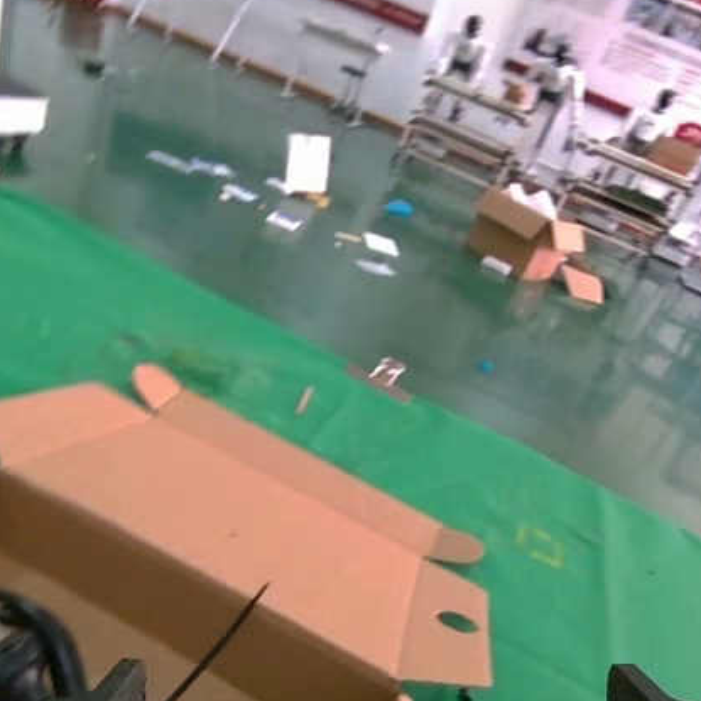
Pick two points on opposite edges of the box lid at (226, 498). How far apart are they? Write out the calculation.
True span: about 32.1 cm
Edge pixels: (31, 395), (489, 639)
Span in the image = sqrt((489 - 31)^2 + (639 - 395)^2) = 519 px
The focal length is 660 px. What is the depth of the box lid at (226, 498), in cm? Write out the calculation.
Depth = focal length * true span / span in the image = 660 * 32.1 / 519 = 40.8 cm
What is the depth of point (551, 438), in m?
2.764
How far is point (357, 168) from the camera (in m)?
5.497
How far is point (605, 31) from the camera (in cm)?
635.5
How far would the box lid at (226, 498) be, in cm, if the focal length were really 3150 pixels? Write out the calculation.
Depth = focal length * true span / span in the image = 3150 * 32.1 / 519 = 194.8 cm
